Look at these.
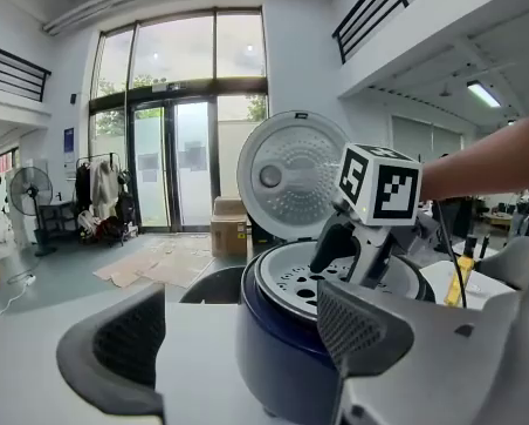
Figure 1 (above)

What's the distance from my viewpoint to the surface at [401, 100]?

11.0 ft.

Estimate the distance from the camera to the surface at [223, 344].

1.3 ft.

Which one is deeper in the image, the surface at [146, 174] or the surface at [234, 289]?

The surface at [146, 174].

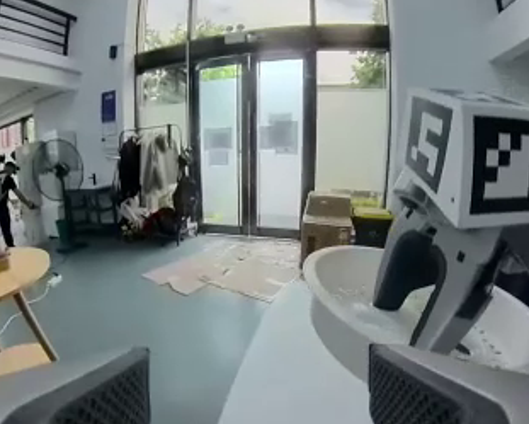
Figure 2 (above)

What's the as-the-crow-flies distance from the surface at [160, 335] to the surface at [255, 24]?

14.2 ft.

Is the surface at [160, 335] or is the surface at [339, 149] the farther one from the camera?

The surface at [339, 149].

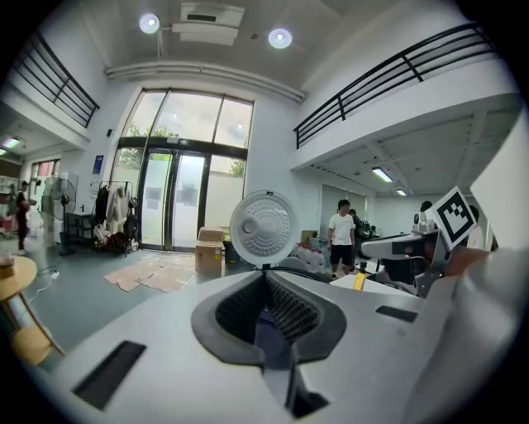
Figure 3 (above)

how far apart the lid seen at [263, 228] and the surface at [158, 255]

11.6 ft.

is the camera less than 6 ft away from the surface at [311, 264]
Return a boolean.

False

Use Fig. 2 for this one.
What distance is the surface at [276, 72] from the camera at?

12.1 ft.

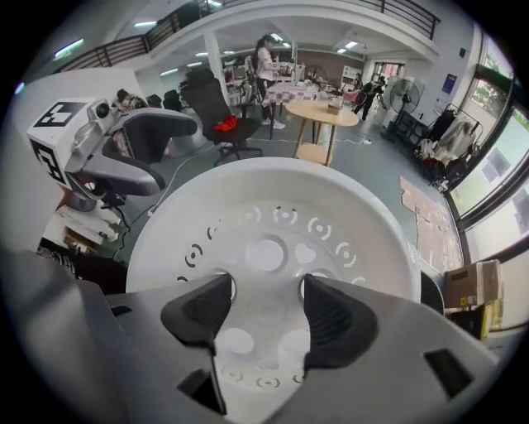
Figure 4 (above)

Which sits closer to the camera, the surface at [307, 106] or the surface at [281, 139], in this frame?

The surface at [307, 106].

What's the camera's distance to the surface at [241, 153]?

6.2 ft.

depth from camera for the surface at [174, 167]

6.2 ft.

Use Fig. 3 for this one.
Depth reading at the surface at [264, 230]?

1.5 ft.

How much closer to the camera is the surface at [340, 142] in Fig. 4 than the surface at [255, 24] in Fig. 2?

5.0 ft.

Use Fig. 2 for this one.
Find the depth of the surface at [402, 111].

10.1 ft.

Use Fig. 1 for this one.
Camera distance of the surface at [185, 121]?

10.4 ft.

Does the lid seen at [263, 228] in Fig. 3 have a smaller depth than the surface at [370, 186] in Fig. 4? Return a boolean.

True

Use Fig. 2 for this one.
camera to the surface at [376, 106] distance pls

11.2 ft.

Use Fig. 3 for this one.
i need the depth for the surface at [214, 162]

11.5 ft.

